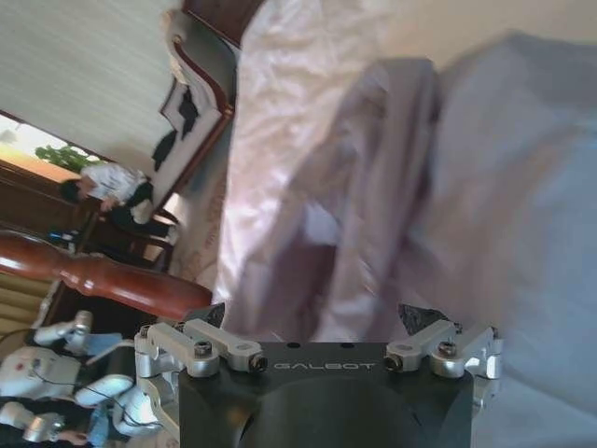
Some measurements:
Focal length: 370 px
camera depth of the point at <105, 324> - 2996 mm.
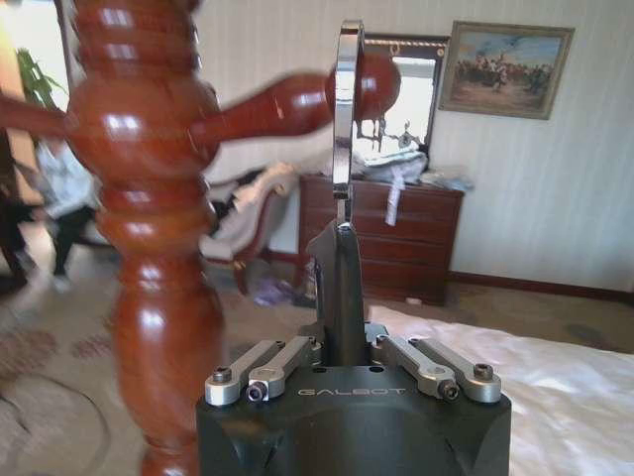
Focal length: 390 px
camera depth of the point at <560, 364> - 1292 mm.
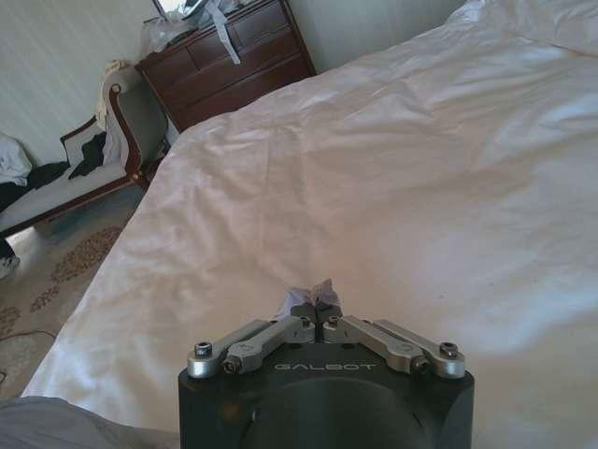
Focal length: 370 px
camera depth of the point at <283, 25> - 2507 mm.
